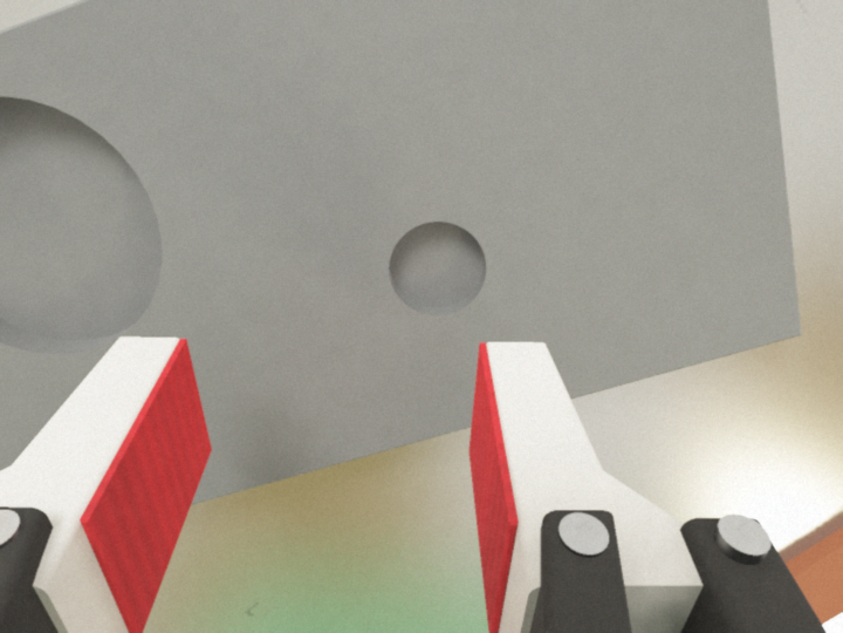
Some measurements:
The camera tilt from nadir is 20°.
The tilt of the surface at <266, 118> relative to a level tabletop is 0°.
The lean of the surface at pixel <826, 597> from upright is 90°.
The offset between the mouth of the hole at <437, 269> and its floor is 4 mm.
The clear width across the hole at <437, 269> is 18 mm.
